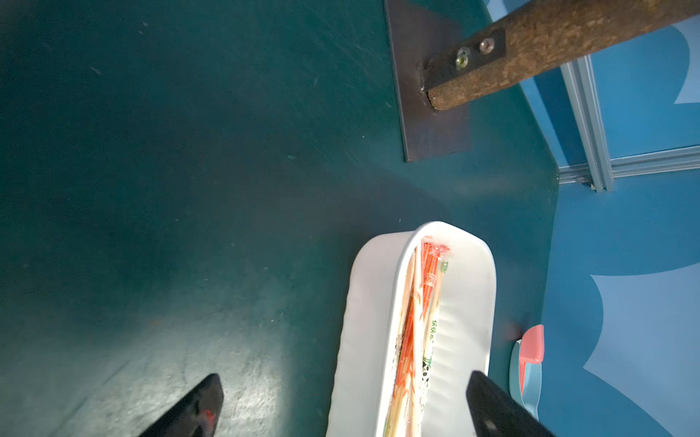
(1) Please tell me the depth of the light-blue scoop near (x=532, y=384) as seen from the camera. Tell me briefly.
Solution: Its depth is about 51.1 cm.
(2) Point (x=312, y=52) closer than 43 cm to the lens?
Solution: Yes
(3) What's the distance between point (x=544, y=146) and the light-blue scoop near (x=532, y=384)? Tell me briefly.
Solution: Somewhere around 48.6 cm.
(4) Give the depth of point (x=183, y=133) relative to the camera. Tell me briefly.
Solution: Approximately 13.3 cm.
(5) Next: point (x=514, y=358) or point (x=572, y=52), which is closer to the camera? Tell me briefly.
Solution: Point (x=572, y=52) is the nearer one.
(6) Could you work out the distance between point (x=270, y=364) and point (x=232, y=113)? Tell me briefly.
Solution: Just about 15.5 cm.
